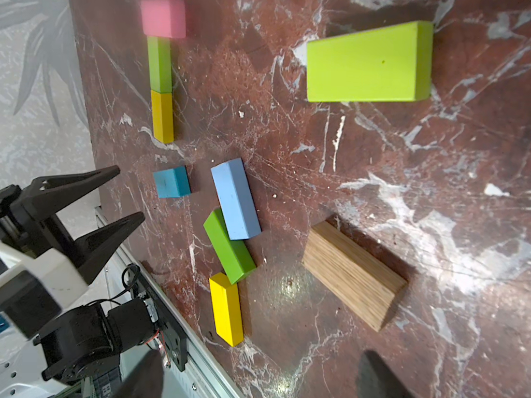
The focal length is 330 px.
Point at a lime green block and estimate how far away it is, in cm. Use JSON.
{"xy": [370, 65], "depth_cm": 15.1}
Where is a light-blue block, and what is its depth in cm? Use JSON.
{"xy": [228, 174], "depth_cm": 26.2}
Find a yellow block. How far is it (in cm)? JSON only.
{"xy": [225, 297], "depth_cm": 31.2}
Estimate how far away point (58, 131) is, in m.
0.654
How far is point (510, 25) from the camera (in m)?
0.121
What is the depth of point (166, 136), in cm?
35.2
